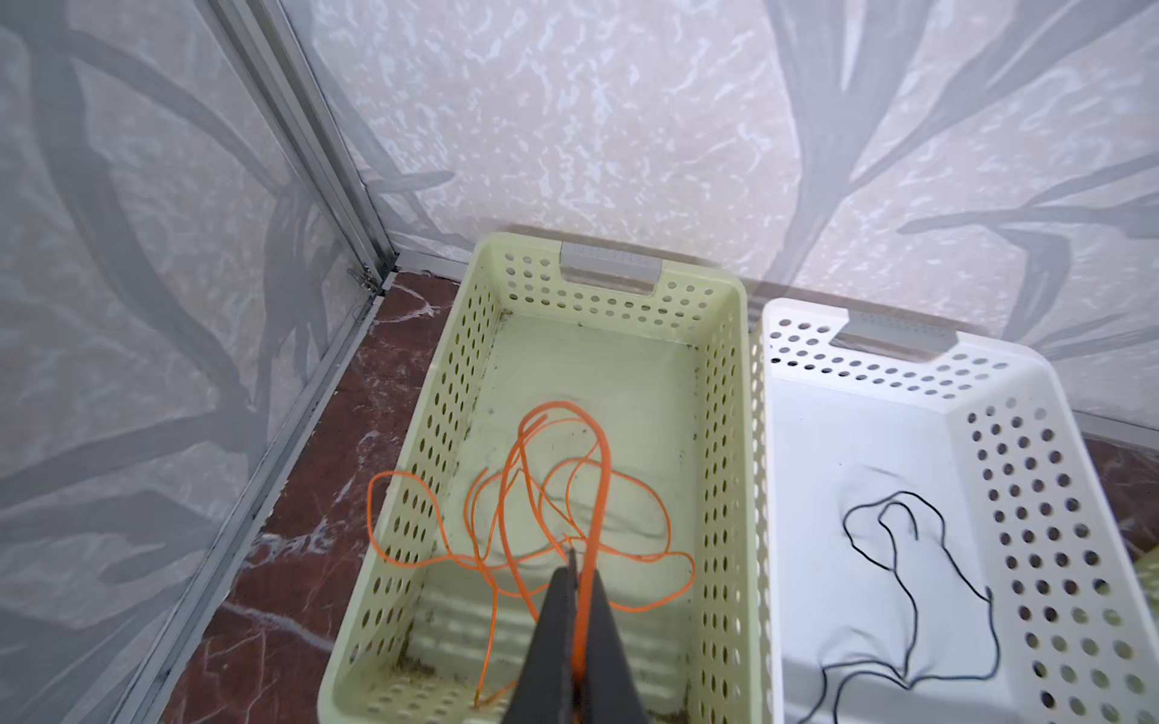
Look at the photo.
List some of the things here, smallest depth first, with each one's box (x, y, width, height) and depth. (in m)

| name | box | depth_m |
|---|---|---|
| white plastic basket | [758, 299, 401, 425] | 0.334 |
| light green plastic basket | [318, 233, 444, 491] | 0.365 |

